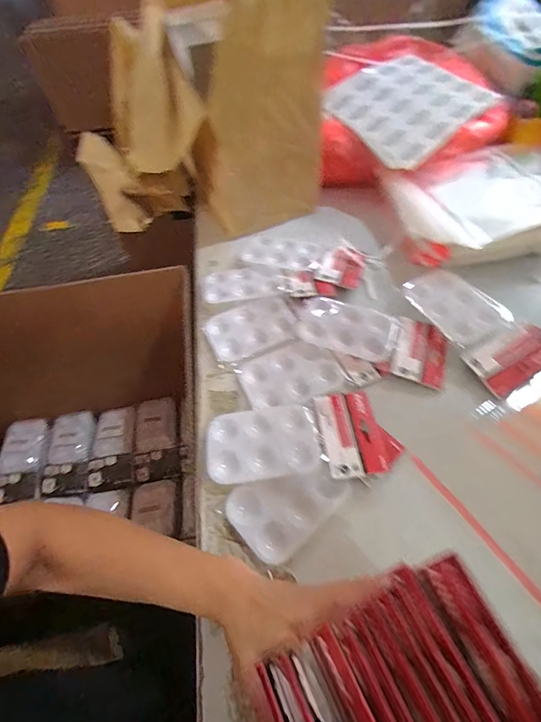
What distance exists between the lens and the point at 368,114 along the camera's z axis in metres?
0.651

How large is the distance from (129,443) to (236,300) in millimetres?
501

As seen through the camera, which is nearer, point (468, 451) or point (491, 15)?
point (468, 451)

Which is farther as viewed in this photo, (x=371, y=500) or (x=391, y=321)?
(x=391, y=321)

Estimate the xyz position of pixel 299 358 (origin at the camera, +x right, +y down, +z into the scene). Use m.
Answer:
(0.037, -0.004, 0.523)

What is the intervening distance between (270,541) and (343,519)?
7.9 centimetres

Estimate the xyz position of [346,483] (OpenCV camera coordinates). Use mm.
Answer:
(80, 129, 430)

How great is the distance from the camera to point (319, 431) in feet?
1.495

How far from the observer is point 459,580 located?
0.748 ft

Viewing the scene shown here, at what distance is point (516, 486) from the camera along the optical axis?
450 millimetres

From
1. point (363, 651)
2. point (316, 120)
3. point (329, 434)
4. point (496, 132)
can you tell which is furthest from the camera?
point (496, 132)

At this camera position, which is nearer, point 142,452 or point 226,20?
point 226,20

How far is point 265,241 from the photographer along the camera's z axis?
25.72 inches

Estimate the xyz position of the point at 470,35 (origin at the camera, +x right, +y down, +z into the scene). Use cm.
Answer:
(39.0, -63.6, 74.1)

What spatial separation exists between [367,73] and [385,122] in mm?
112

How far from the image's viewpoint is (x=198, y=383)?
1.736ft

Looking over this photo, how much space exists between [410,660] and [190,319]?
46.8cm

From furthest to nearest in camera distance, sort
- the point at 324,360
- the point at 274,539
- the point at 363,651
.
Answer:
the point at 324,360 → the point at 274,539 → the point at 363,651

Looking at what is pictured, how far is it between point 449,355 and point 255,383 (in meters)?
0.252

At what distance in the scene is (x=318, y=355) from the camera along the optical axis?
1.710 ft

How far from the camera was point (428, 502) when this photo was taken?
43.1 centimetres

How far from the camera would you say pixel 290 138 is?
22.77 inches

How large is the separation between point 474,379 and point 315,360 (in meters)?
0.196
